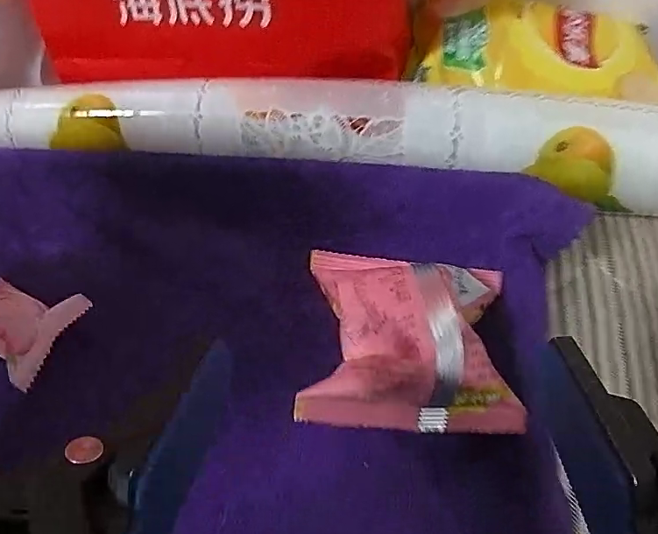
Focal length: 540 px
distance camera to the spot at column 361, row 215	24.6 cm.
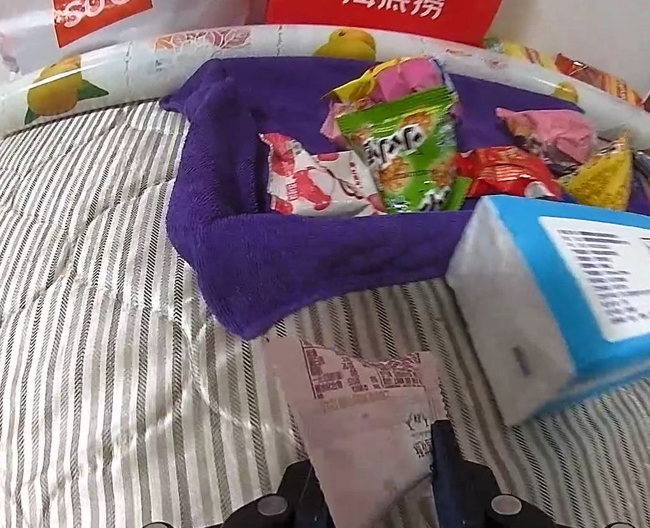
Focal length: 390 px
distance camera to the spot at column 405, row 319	18.0 cm.
